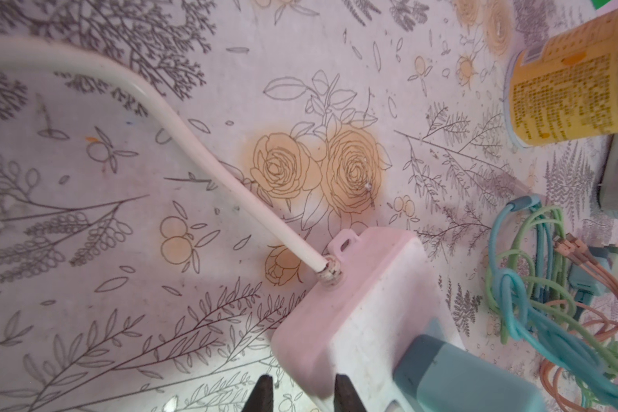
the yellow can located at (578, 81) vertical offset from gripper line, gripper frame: up 10 centimeters
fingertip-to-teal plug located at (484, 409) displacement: right 6 centimeters, then down 0 centimeters, then back 1 centimeter
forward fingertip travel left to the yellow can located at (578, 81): 13 centimeters
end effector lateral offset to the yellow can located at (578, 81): right 18 centimeters
